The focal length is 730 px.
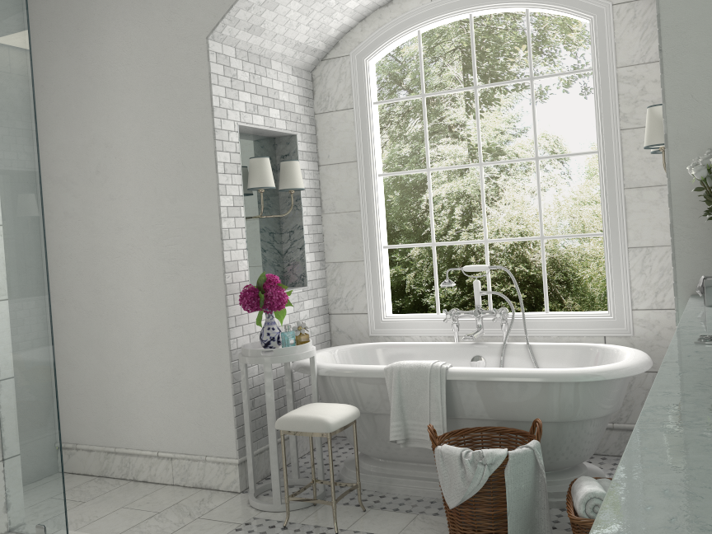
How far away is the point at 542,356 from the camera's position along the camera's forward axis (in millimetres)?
4487

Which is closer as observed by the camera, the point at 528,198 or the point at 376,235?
the point at 376,235

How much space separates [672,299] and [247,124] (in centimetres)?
285

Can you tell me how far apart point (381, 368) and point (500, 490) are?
1.04 meters

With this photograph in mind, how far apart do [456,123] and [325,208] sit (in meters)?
5.30

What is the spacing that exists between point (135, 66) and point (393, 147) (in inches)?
252

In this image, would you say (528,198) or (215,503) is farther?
(528,198)

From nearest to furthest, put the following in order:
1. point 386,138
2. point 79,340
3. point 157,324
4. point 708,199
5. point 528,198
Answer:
point 708,199 → point 157,324 → point 79,340 → point 528,198 → point 386,138

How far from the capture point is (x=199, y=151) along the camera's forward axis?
4432 millimetres

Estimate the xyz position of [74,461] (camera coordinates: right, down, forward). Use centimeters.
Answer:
(-194, 134, 511)

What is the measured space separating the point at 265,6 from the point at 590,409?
9.81 feet

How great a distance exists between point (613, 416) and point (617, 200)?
4.46 feet

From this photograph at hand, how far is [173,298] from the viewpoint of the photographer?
4.61m

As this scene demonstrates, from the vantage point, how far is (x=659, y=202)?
4382mm

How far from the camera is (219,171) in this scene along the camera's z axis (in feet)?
14.4

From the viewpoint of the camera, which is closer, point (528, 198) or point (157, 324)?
point (157, 324)

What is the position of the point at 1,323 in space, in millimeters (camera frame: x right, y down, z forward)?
(-1515, 240, 3162)

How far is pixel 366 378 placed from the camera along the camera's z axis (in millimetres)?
4197

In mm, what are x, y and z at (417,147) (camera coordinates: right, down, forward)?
(890, -1738, 10515)

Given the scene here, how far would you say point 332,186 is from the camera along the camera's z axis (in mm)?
5405

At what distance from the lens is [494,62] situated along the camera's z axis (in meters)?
9.90

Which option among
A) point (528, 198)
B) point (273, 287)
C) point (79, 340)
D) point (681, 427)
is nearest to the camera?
point (681, 427)

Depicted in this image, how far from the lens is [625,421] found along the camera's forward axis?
15.0ft
